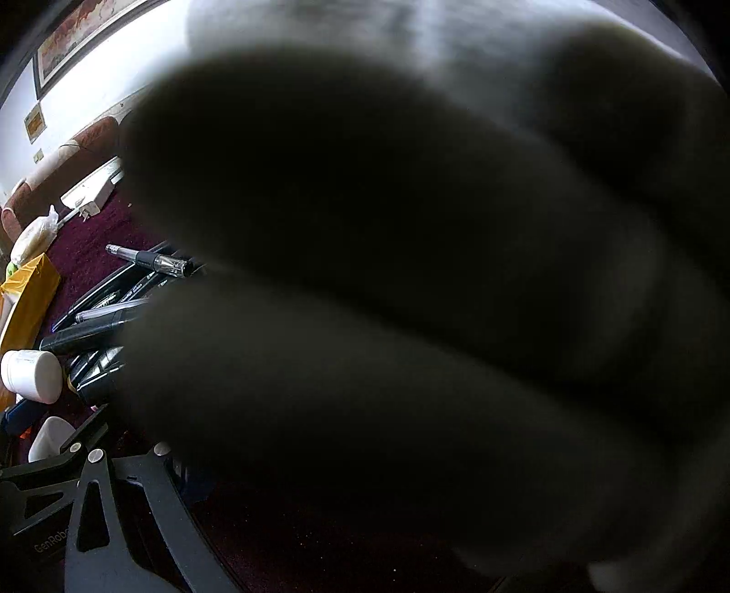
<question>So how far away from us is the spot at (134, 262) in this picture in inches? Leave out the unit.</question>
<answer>5.6</answer>
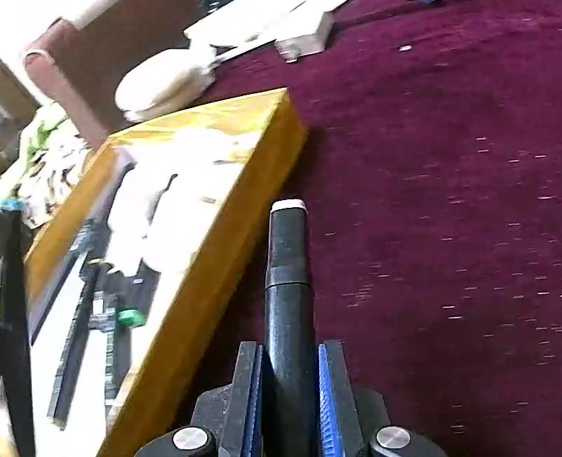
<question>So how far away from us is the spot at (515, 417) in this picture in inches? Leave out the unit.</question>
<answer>5.6</answer>
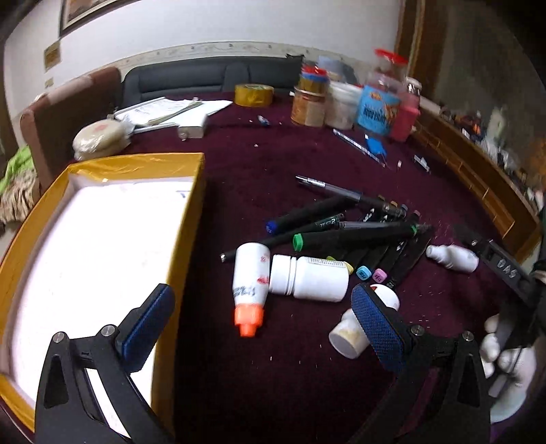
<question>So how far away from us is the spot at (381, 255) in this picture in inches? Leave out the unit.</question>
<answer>7.3</answer>
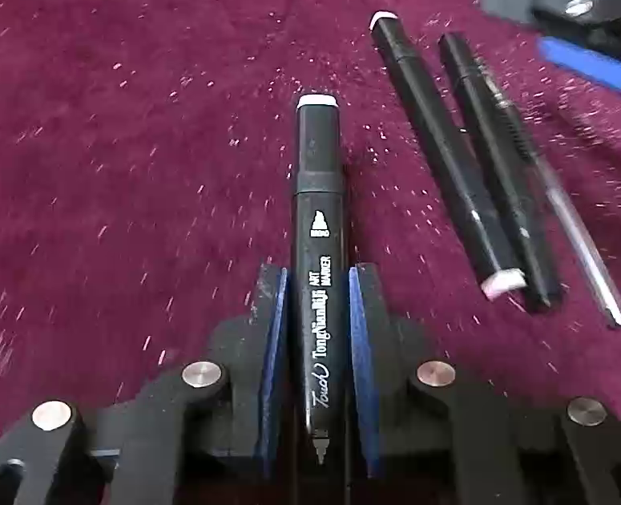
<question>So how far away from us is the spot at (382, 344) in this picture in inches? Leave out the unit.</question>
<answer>3.5</answer>
